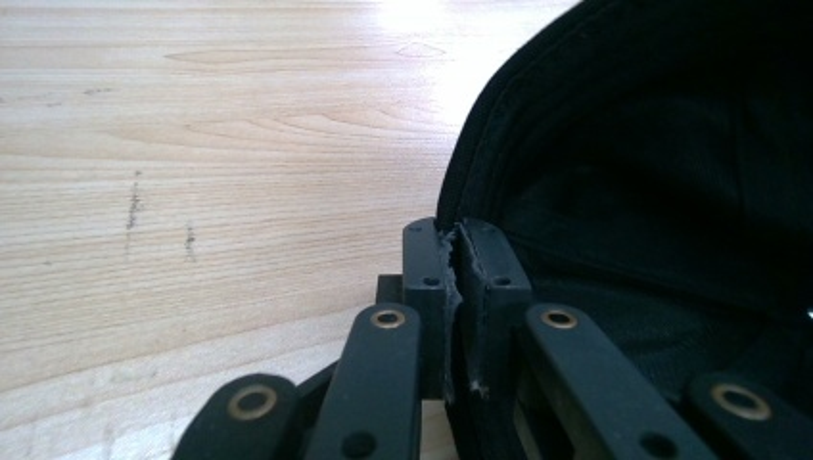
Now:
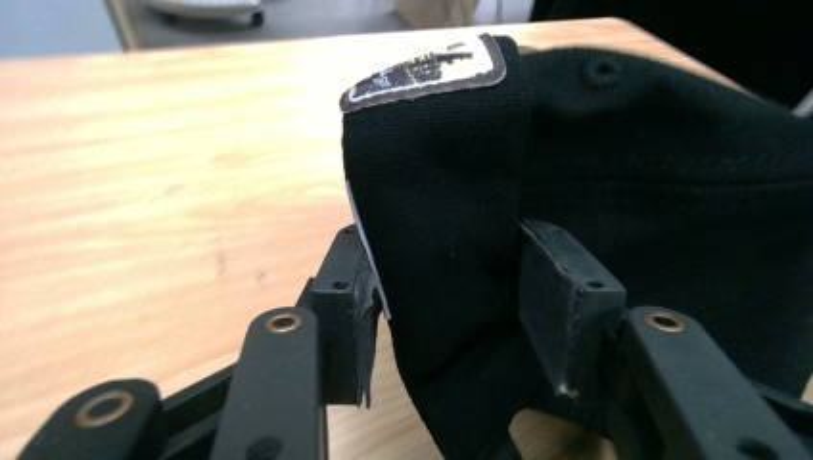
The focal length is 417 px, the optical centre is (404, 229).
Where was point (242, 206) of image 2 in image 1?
[193, 127]
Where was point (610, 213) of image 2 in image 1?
moved
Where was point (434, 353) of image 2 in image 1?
moved
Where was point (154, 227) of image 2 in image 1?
[51, 140]
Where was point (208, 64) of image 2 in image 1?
out of view
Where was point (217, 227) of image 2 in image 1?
[147, 153]
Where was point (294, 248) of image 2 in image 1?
[255, 199]
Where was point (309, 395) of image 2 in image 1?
on the gripper
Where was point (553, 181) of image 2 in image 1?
moved
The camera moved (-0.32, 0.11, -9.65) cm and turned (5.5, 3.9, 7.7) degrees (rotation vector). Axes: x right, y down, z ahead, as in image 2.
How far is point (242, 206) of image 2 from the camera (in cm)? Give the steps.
Same point in image 1: (193, 127)
Lens distortion: small
Corrected for the turn = (193, 127) rotated by (-5.5, -3.9, -7.7) degrees = (150, 197)
Parallax in x = 150 - 242 = -92 px
Pixels from centre = 150 - 404 = -254 px
Depth = (focal length * move right - pixels from centre * move ahead) / parallax = (417 * (-0.32) - (-254) * (-9.65)) / (-92) = (-133.44 - 2451.1) / (-92) = -2584.54 / (-92) = 28.1 cm
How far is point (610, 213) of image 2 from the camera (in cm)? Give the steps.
Same point in image 1: it moved, so can't triangulate
Depth ~ 11.3 cm
